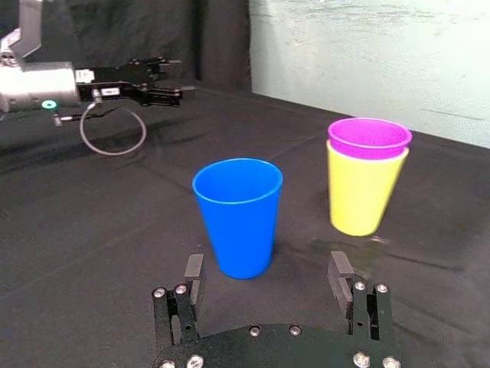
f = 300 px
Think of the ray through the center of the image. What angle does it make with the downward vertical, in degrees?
59
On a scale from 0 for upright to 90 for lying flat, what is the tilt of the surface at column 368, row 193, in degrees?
7
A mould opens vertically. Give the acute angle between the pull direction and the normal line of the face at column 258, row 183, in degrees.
85
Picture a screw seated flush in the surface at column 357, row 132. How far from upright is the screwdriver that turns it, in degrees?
79
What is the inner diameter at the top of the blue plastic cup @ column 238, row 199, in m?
0.06
